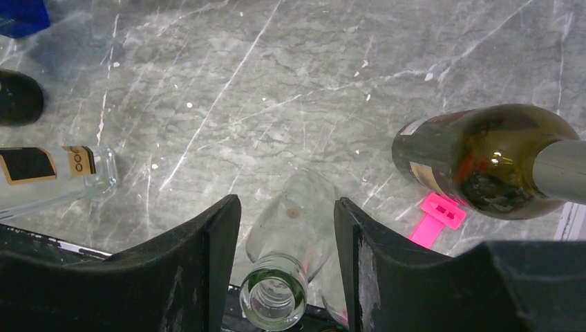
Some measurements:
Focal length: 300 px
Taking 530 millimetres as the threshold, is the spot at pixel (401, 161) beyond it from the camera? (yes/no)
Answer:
No
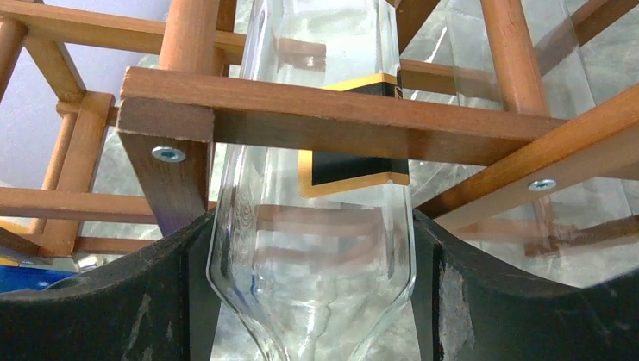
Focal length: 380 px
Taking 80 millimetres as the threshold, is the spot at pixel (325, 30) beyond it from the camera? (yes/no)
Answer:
Yes
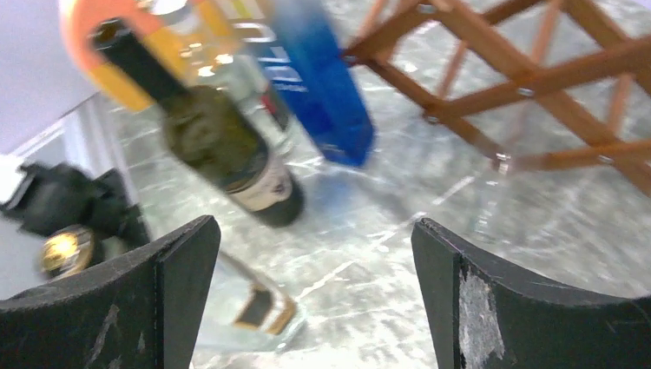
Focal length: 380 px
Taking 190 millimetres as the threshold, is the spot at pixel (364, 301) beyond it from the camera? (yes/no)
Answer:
Yes
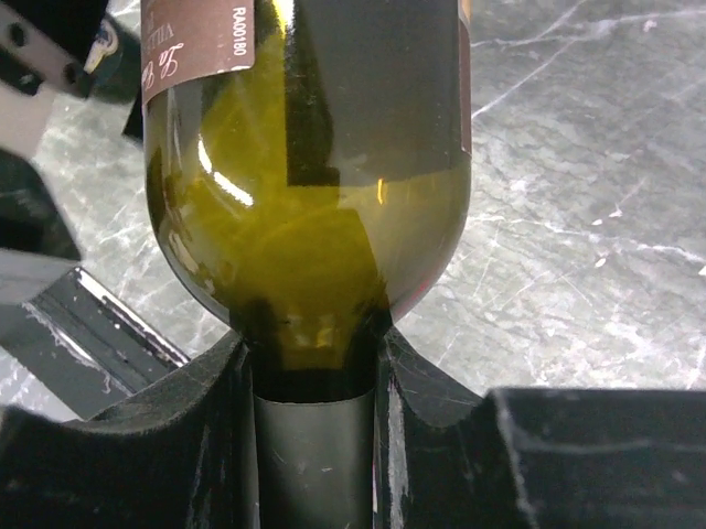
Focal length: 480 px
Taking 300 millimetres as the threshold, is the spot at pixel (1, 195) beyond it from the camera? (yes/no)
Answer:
No
